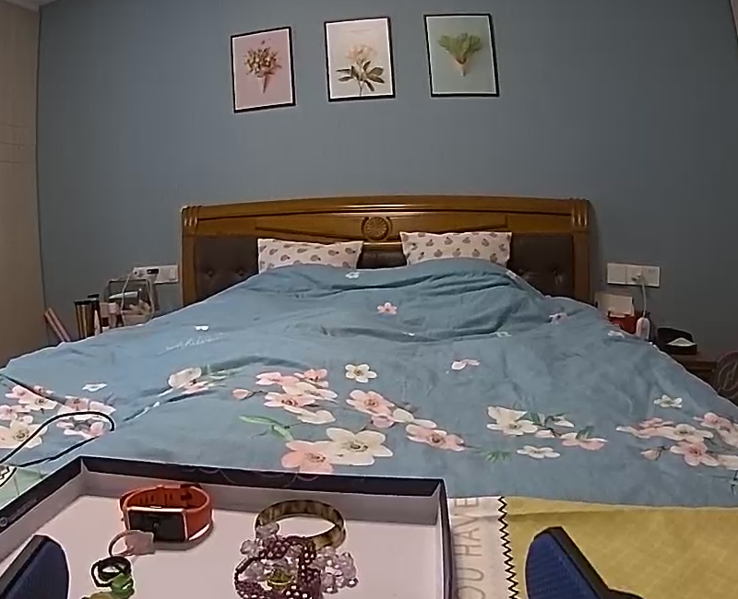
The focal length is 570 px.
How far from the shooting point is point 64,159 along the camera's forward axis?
2.698m

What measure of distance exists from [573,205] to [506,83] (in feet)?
1.962

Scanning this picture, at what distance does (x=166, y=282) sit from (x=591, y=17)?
2.395 m

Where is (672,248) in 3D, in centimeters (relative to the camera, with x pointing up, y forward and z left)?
(27.0, 228.8, -136.3)

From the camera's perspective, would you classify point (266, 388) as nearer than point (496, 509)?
No

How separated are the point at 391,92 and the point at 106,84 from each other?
148.2cm

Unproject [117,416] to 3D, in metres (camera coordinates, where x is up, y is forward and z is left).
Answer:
(-0.204, 0.934, 0.451)

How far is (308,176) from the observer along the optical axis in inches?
98.63

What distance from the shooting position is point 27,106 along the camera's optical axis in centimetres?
260.8

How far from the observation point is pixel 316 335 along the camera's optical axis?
131.7 centimetres

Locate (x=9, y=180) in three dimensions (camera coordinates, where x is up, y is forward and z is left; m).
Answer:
(0.699, 2.506, 1.843)

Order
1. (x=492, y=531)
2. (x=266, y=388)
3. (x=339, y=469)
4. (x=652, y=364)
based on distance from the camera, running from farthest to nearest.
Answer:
(x=652, y=364) > (x=266, y=388) > (x=339, y=469) > (x=492, y=531)

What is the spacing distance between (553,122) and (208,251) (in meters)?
1.642

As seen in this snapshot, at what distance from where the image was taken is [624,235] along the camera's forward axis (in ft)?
7.609

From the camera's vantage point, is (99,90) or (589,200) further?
(99,90)

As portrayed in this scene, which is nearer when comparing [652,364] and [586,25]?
[652,364]

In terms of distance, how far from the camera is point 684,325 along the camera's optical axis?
7.597ft

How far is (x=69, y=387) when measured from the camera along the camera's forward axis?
1106 mm

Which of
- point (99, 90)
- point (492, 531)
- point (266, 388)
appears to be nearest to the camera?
point (492, 531)

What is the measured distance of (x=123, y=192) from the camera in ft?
8.721

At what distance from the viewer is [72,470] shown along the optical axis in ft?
1.319

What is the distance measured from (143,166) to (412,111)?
1330 millimetres

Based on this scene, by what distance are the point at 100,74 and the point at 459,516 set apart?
2.998 m
